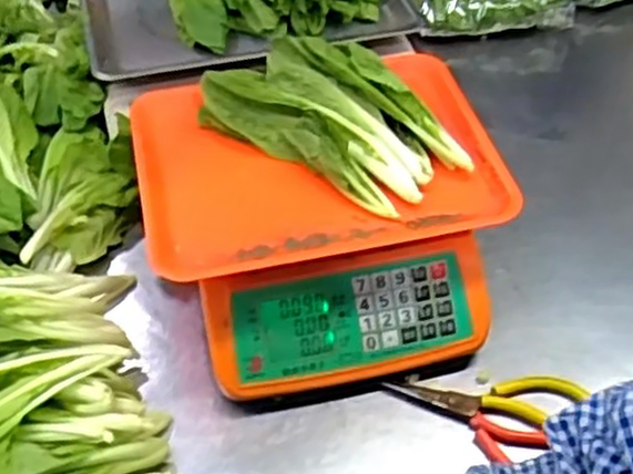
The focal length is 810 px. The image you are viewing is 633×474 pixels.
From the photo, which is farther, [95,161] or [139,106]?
[95,161]

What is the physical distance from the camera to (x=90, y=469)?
586 millimetres

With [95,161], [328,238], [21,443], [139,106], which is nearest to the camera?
[21,443]

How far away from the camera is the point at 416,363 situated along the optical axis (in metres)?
0.668

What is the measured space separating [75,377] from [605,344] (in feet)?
1.451

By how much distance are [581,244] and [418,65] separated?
0.768 feet

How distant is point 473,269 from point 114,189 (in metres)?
0.350

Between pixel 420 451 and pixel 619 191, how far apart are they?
387 millimetres

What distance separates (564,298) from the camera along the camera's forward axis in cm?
73.0

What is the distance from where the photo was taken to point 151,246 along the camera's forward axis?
638 mm

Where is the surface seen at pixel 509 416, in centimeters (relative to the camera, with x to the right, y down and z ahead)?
(15.6, 14.6, 65.1)

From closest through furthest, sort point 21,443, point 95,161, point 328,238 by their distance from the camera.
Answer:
point 21,443
point 328,238
point 95,161

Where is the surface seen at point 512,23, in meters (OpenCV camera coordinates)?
(0.233, -0.253, 0.956)

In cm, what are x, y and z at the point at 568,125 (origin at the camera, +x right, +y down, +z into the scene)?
(28.6, -12.7, 91.3)

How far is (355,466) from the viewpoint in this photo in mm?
632

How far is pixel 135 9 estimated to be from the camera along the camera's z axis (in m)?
0.861

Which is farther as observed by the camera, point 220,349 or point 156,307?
point 156,307

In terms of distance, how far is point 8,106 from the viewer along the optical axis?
0.812 m

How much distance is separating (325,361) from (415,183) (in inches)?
6.46

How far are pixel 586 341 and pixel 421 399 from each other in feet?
0.524

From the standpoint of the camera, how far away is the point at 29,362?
0.615 meters

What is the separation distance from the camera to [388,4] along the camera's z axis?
2.803 feet
